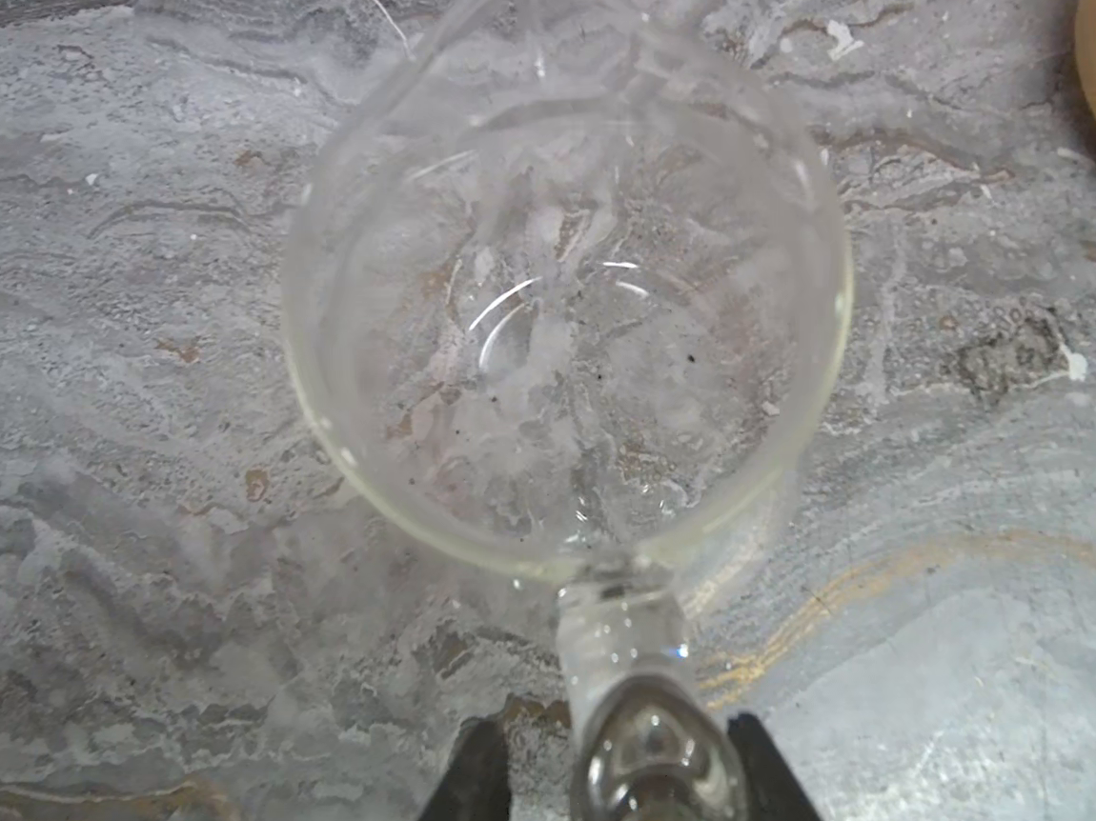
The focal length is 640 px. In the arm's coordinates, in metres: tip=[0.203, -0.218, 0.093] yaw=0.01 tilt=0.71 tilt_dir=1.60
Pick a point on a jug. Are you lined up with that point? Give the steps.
Jug: at (567, 314)
Going straight down, the gripper lands at: (608, 758)
Gap right in the picture ≈ -0.014 m
Gap up in the picture ≈ 0.096 m
Picture right, in the arm's axes = (cos(yaw), sin(yaw)) = (cos(0.01), sin(0.01)) = (1.000, 0.010)
Picture up, in the arm's axes = (-sin(yaw), cos(yaw)) = (-0.010, 1.000)
Move = gap right · picture right + gap up · picture up = -0.014 · (1.000, 0.010) + 0.096 · (-0.010, 1.000) = (-0.015, 0.096) m
New position = tip + move = (0.203, -0.218) + (-0.015, 0.096) = (0.188, -0.122) m
Distance to move = √((-0.015)² + 0.096²) = 0.097 m
Lined up (within 0.02 m)? 0.097 ≥ 0.02, so no
